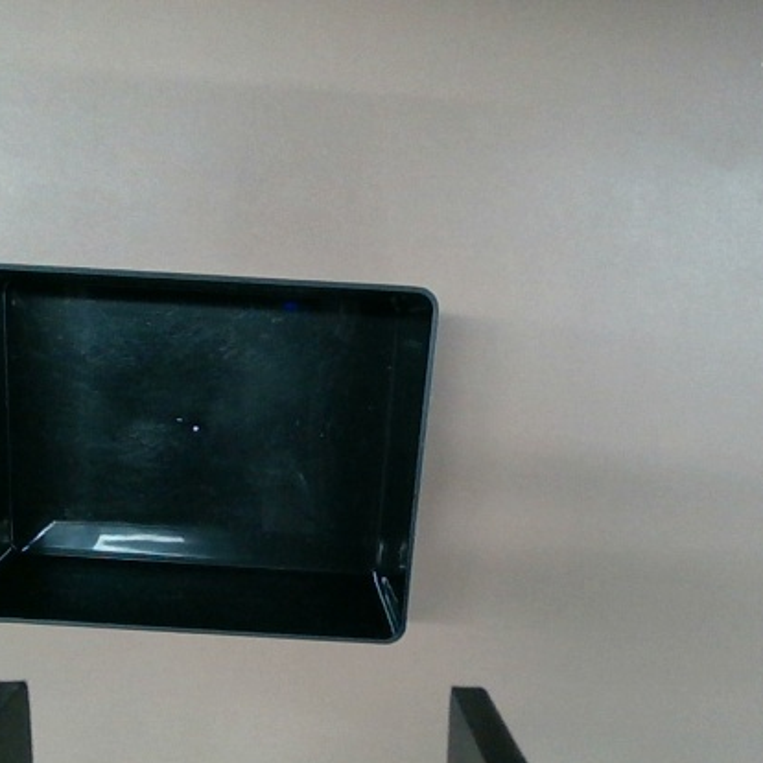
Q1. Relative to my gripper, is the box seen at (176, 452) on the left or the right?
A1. Pretty sure it's left.

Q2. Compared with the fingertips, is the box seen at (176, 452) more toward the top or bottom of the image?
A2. The box seen at (176, 452) is closer to the top edge than the fingertips.

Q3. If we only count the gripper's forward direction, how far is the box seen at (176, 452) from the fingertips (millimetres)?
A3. The box seen at (176, 452) is 406 millimetres ahead.

